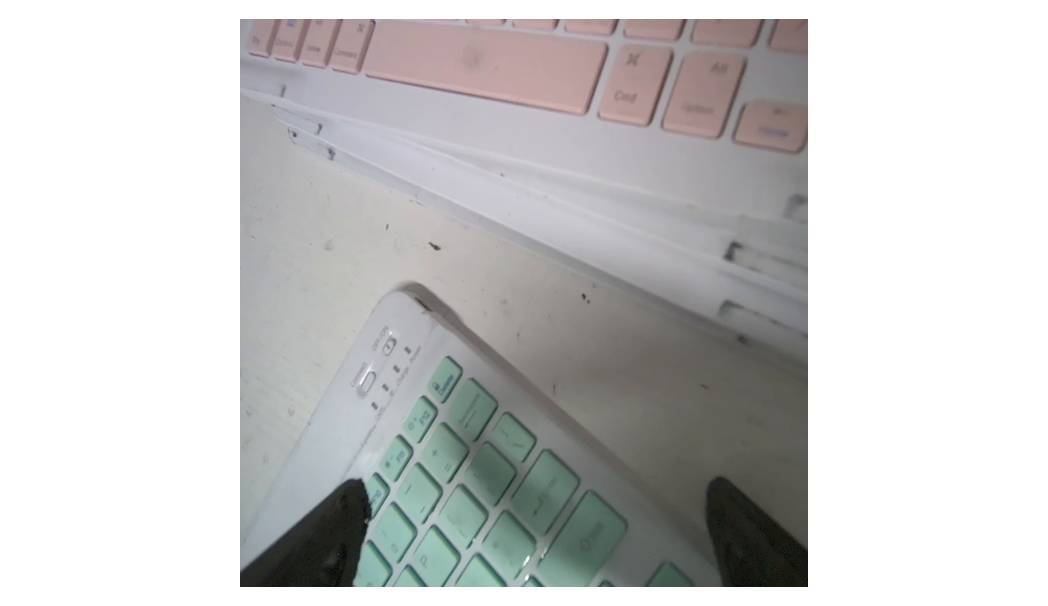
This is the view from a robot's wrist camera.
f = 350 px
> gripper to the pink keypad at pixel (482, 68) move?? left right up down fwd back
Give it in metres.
Left 0.017 m, up 0.100 m, forward 0.057 m.
